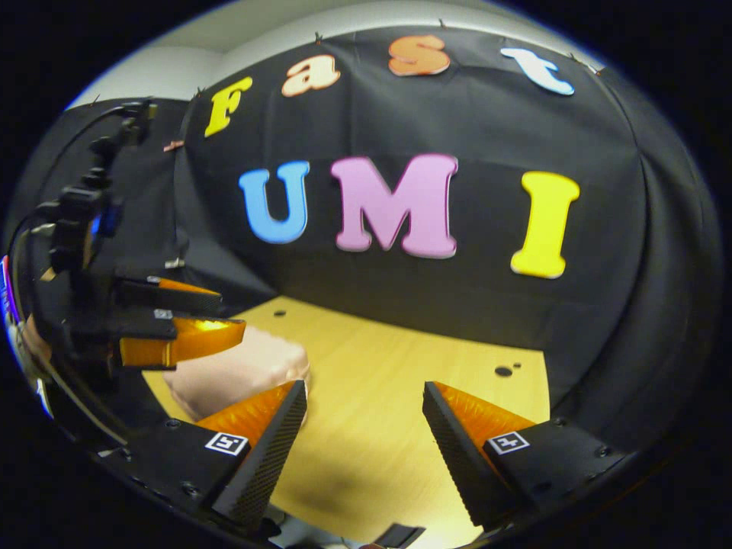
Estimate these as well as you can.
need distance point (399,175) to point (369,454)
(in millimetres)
about 743 mm
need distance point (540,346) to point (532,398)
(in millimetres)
about 235 mm
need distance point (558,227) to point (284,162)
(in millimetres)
about 857 mm
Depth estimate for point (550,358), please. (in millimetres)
about 587 mm
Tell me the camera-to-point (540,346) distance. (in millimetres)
about 596 mm
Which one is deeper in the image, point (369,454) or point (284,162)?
point (284,162)
